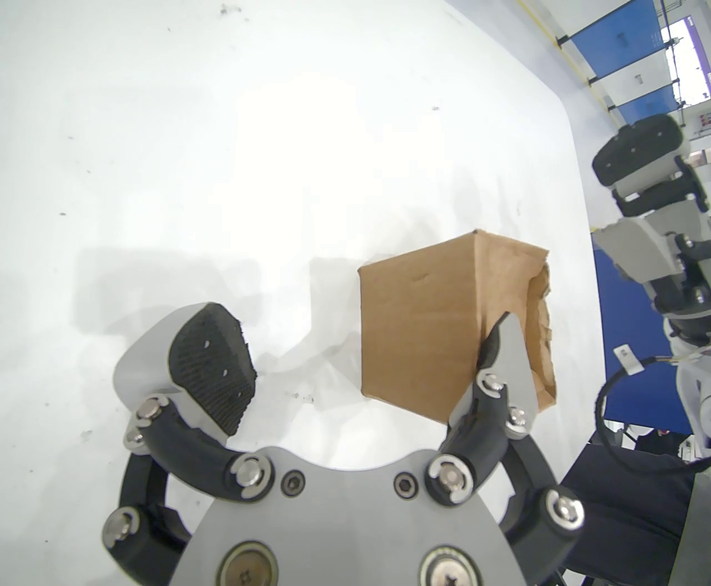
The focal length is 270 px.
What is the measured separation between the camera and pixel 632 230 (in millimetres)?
117

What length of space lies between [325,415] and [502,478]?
0.719ft

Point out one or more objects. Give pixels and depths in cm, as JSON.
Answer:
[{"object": "carton", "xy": [416, 327], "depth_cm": 12.6}]

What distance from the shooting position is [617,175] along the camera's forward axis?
18.5 centimetres

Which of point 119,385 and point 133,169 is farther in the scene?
point 133,169

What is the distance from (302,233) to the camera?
0.15 m

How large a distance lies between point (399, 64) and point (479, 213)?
0.484 ft

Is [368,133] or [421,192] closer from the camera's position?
[368,133]

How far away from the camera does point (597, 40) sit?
2665 mm

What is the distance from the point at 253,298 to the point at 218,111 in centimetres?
9.7

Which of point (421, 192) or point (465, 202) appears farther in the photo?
point (465, 202)

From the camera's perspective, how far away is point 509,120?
1.030ft

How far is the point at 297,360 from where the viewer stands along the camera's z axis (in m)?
0.15

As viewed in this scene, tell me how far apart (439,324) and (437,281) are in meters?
0.02

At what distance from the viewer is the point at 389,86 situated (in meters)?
0.20

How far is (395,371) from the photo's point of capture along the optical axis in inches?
5.45

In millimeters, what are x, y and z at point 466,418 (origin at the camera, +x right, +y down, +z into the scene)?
(35, 35, 76)

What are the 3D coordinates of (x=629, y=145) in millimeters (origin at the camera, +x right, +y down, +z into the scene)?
(210, -114, 177)
